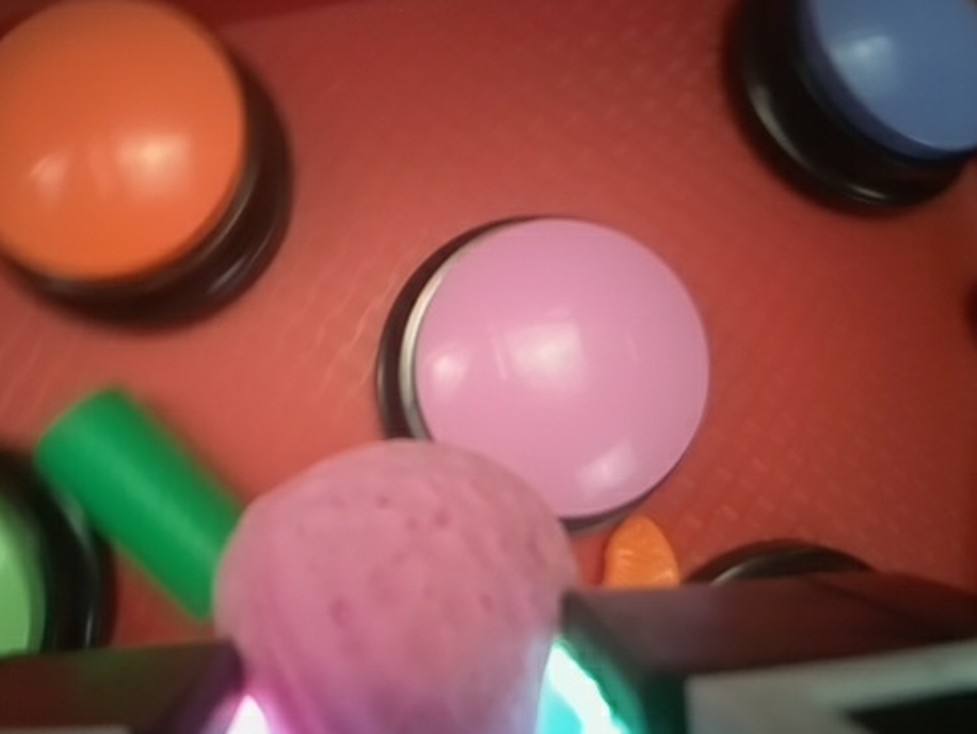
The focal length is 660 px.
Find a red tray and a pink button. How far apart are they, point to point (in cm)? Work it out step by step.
Red tray: pixel (402, 127), depth ≈ 18.7 cm
Pink button: pixel (556, 361), depth ≈ 15.5 cm
Difference in the image plane ≈ 8.1 cm
Depth difference = 18.7 - 15.5 = 3.2 cm
Total distance = √(difference in the image plane² + depth difference²) = √(8.1² + 3.2²) = 8.7 cm
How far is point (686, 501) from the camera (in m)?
0.192
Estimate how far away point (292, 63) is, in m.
0.185
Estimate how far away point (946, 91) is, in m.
0.162
